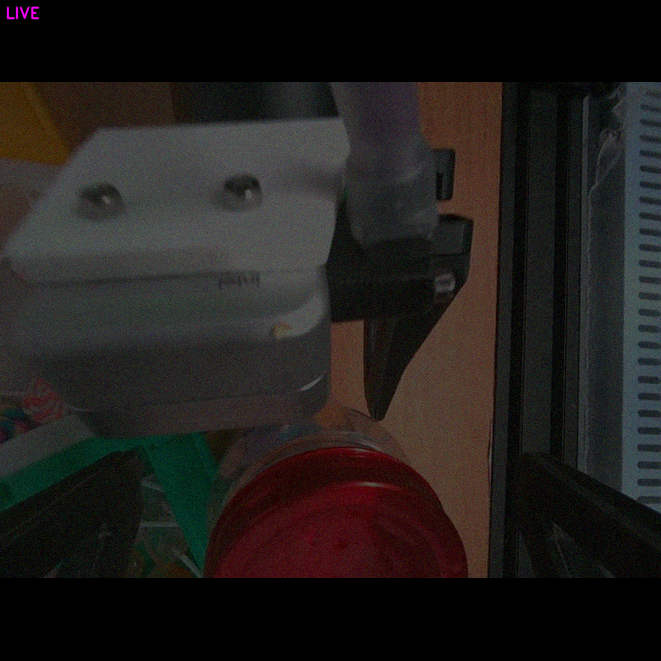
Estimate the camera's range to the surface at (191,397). Approximately 0.06 m.
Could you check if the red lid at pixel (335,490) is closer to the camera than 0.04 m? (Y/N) N.
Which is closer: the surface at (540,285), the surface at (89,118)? The surface at (89,118).
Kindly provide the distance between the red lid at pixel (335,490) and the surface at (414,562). Approximately 0.03 m.
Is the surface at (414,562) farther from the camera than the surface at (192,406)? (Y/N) Y.
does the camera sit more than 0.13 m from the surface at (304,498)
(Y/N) N.
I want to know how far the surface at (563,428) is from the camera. Approximately 0.25 m.
